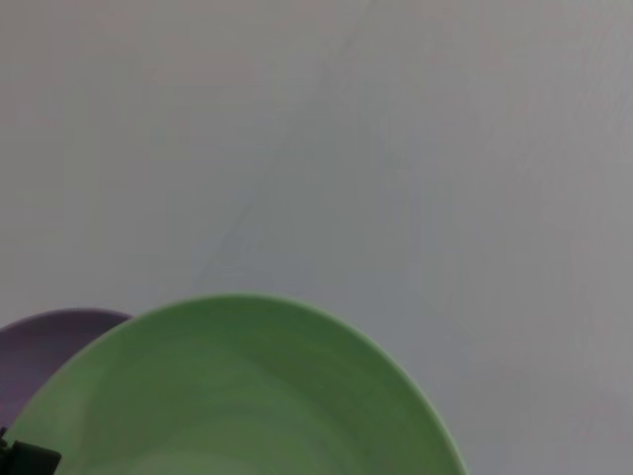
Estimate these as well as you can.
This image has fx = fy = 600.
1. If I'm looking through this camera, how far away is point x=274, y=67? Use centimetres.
65.6 centimetres.
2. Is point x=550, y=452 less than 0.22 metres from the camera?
Nope.
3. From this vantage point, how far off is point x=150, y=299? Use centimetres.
56.8 centimetres.
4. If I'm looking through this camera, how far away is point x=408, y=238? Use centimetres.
57.3 centimetres.
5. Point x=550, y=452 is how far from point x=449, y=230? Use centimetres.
21.0 centimetres.
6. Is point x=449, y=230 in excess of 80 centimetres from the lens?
Nope.
